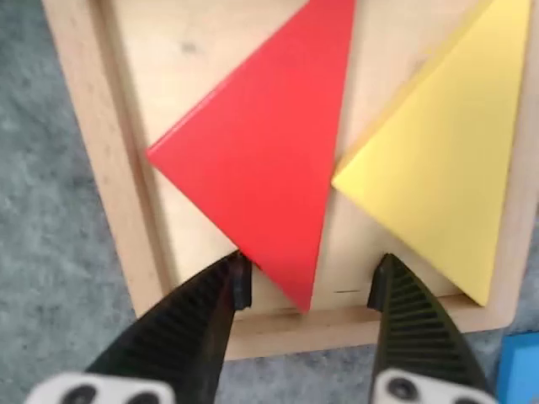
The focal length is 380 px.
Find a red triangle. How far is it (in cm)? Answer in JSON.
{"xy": [261, 168], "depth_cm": 11.3}
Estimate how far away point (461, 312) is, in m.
0.14
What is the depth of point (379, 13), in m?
0.11
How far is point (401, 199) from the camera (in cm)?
11.9
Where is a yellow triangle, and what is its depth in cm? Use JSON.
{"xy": [438, 168], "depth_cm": 11.7}
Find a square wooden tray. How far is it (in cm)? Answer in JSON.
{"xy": [83, 127], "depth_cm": 10.4}
